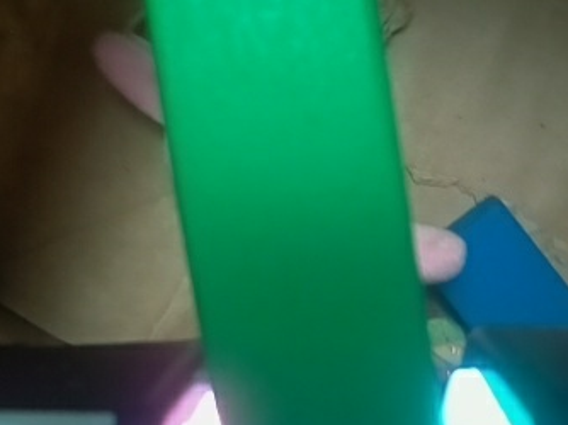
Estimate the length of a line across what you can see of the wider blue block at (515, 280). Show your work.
True size: about 3.2 cm
Endpoints: (461, 323), (545, 257)
Apparent size = sqrt((545 - 461)^2 + (323 - 257)^2) = 107 px
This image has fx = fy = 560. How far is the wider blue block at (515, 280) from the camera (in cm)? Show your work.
Distance = focal length * true size / apparent size = 560 * 3.2 / 107 = 16.7 cm
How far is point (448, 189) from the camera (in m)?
0.180
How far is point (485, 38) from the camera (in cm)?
17.8
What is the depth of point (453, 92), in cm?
18.0
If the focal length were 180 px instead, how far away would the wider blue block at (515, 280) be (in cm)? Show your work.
Distance = focal length * true size / apparent size = 180 * 3.2 / 107 = 5.4 cm
